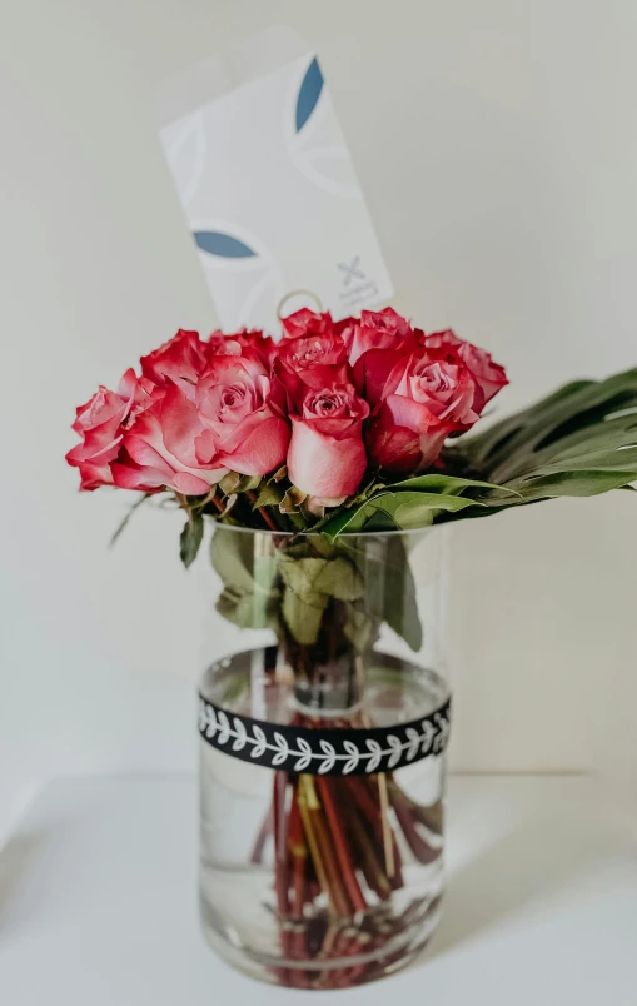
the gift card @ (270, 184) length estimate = 163 mm
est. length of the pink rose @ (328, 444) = 57 mm
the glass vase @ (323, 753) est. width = 136 mm
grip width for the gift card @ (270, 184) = 109 mm
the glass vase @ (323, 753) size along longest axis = 250 mm
